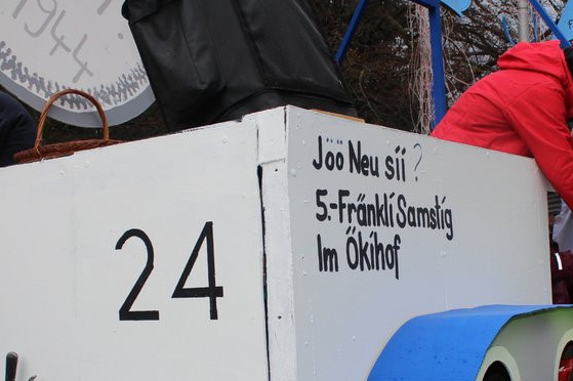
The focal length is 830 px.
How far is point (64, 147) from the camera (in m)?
2.348
